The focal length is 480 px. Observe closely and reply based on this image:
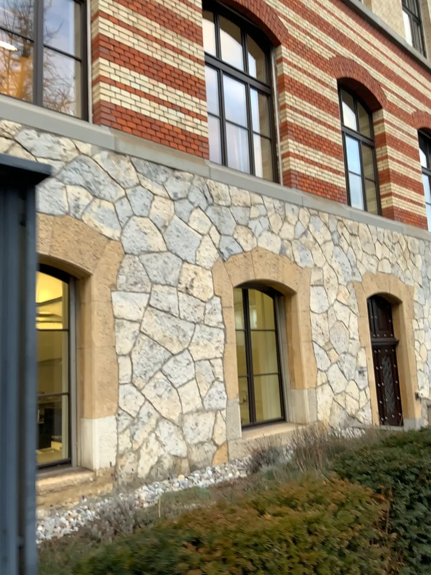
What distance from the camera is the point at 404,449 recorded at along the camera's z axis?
242 centimetres

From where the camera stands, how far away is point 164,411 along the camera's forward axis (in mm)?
4957

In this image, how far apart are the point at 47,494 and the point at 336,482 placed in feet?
10.1

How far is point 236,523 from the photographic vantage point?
158 cm

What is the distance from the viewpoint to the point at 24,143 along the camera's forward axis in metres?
4.36

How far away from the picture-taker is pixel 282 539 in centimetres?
157

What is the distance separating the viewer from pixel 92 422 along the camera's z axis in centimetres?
459

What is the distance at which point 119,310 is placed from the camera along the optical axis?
4793 millimetres

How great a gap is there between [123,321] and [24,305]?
3.51 metres

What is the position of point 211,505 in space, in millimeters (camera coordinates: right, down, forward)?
(-13, 839, 1791)

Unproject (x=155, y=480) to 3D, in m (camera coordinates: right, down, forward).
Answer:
(-0.57, 1.92, 4.60)

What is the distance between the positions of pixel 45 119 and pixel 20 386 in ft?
12.9

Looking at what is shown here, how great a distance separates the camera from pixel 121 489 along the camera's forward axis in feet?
14.7

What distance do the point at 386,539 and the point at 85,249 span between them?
3603mm

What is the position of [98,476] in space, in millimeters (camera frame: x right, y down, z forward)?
(-1075, 1808, 4438)

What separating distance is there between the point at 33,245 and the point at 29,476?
25.5 inches

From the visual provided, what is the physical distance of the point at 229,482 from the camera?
9.30ft
